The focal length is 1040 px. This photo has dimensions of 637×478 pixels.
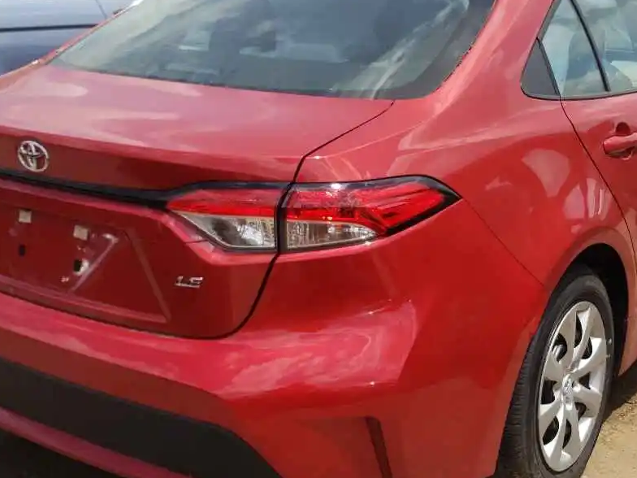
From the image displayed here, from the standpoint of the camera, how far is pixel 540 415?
2.96 m

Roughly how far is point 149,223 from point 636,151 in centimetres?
166

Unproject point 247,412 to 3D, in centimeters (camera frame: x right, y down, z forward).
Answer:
(-16, 38, 234)

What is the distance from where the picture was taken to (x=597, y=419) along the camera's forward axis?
3.30m

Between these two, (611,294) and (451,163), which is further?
(611,294)

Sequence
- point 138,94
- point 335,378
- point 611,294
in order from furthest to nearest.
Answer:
point 611,294 → point 138,94 → point 335,378

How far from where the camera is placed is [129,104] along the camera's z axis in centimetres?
272

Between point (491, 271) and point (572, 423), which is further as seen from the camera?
point (572, 423)

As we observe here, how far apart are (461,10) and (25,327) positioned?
1.47m

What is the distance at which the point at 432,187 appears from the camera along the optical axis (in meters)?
2.47

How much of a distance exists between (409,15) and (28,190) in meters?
1.17

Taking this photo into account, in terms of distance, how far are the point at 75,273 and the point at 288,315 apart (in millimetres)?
577

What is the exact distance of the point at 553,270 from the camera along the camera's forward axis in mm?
2800

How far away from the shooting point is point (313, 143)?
240 centimetres

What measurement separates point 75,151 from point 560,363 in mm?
1494

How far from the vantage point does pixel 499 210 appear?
2638 millimetres

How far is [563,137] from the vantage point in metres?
2.93

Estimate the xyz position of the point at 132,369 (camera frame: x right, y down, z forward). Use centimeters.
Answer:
(-43, 30, 245)

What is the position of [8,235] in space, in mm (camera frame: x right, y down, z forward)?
(-798, -11, 2718)

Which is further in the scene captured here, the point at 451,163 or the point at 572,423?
the point at 572,423

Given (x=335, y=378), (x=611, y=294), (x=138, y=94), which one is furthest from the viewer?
(x=611, y=294)

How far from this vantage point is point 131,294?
2498mm

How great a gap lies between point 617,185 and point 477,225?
0.81 m
